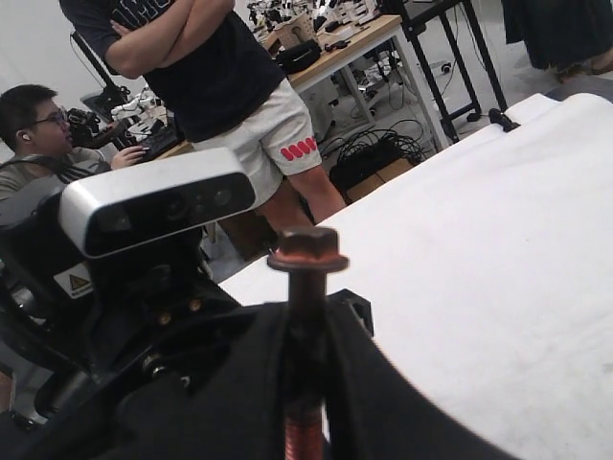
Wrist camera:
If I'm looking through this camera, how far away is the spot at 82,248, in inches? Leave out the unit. 6.8
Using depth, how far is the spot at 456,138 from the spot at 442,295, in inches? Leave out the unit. 70.2
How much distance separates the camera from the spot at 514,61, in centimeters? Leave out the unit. 276.5
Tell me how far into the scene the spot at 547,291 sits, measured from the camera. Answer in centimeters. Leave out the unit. 44.3
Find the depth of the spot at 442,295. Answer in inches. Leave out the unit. 19.8
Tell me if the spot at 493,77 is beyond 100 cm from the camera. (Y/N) Y.
